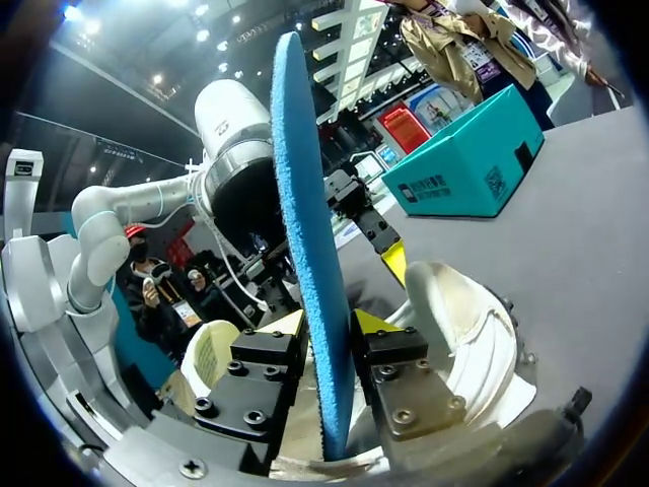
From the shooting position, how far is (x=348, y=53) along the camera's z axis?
17.937 ft

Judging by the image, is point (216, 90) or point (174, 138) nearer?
point (216, 90)

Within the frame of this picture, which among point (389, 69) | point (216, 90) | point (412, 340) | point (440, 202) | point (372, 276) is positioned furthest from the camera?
point (389, 69)

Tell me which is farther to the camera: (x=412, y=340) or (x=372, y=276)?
(x=372, y=276)

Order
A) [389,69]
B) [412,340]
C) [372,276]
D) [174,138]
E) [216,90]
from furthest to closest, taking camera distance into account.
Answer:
[389,69], [174,138], [372,276], [216,90], [412,340]

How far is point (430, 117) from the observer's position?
247.62 inches

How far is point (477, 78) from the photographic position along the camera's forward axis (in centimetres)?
54.2

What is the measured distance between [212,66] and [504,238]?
21.567 ft

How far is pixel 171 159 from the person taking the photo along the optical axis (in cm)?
528.5

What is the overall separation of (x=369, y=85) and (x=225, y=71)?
18.012 ft

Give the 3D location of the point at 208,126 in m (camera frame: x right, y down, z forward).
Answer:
(-0.148, -0.132, 0.210)

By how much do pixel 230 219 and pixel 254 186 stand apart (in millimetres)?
36

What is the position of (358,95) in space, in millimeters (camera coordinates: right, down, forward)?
(1157, -5444, 7202)

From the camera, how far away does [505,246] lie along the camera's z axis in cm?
19.8

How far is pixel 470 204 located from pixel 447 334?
12.03 inches

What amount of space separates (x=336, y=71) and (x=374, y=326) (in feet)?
27.072

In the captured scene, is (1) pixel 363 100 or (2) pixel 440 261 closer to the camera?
(2) pixel 440 261

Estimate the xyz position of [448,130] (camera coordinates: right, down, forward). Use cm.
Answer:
(38.4, -33.1, 55.5)

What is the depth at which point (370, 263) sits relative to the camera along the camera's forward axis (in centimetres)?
51.3

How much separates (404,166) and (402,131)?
763.1 cm

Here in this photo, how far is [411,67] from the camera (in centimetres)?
639.0

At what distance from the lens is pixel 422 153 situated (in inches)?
13.18

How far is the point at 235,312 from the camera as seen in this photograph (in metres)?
1.844
